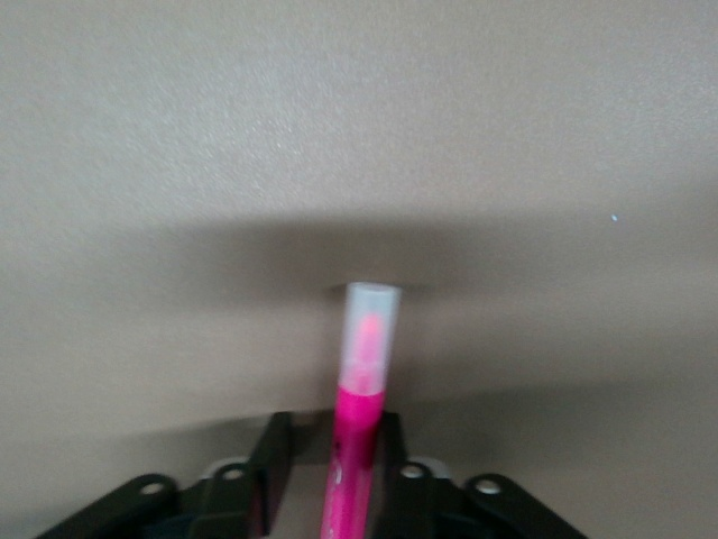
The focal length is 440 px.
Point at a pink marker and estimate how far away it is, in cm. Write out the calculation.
Location: (361, 416)
Opposite edges: (334, 410), (380, 415)
Size in pixels = √((380 - 334)² + (415 - 410)²) = 46 px
Actual size ≈ 1.5 cm
Depth = focal length · actual size / size in pixels = 440 · 1.5 / 46 = 14.3 cm
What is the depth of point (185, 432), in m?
0.153
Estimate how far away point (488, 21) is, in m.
0.136
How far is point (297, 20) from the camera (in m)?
0.132
